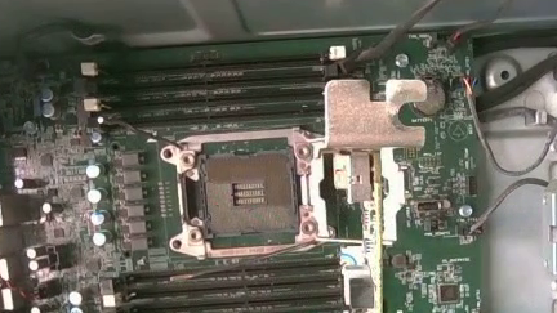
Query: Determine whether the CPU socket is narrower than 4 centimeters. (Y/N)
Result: N
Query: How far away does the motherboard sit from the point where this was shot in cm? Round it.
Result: 31
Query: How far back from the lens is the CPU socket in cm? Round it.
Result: 31
